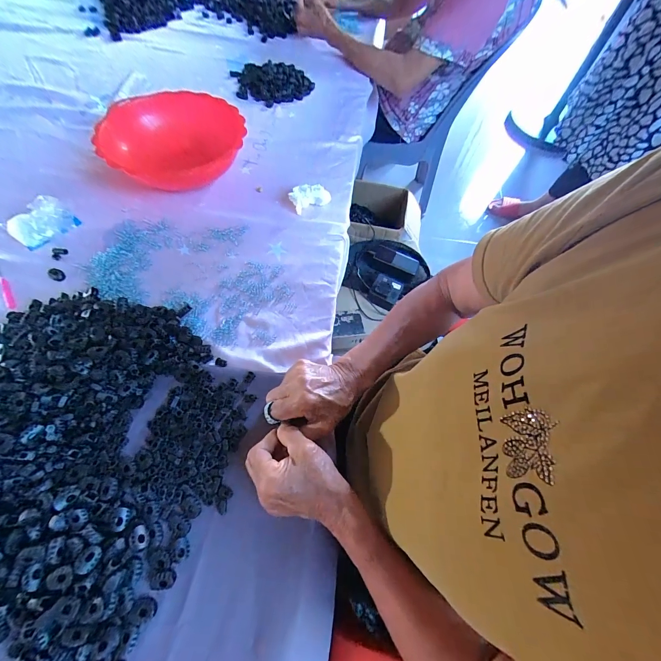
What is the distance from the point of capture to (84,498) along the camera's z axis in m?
0.306

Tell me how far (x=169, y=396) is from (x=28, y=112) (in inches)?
30.93

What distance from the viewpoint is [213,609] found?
0.947ft

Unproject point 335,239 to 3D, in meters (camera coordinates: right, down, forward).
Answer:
(0.009, -0.159, 0.527)

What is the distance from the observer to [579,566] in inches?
5.61

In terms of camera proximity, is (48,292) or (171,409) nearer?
(171,409)

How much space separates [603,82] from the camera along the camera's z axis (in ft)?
2.353

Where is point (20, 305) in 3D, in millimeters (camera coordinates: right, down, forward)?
(-443, -35, 430)

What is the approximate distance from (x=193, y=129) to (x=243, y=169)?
0.375 feet

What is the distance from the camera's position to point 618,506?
0.435 ft

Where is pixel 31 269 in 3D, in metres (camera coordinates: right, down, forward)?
(-0.460, -0.093, 0.464)

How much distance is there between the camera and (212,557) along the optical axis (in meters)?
0.307

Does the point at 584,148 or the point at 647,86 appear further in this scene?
the point at 584,148

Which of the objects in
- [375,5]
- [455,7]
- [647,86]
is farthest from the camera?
[375,5]

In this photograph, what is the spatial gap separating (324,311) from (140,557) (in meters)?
0.350

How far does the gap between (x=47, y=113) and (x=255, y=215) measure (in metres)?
0.564

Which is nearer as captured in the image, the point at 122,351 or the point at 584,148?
the point at 122,351

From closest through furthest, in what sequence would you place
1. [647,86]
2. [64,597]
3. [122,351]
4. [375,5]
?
[64,597], [122,351], [647,86], [375,5]

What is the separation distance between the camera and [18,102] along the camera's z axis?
678mm

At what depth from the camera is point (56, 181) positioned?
1.885 feet

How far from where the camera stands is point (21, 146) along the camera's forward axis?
0.621m

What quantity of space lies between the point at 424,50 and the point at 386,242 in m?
0.433

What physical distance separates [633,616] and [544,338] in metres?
0.133
